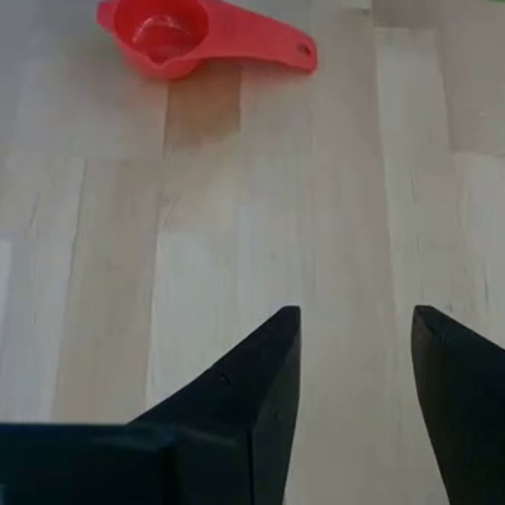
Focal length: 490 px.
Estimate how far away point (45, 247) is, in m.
0.28
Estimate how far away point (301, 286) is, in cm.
28.8
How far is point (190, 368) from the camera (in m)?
0.27
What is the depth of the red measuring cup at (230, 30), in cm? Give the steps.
True size: about 12.2 cm
Edges: (108, 30), (299, 30)
Size in pixels = 299 - 108 = 191 px
Depth = focal length * true size / size in pixels = 490 * 12.2 / 191 = 31.3 cm
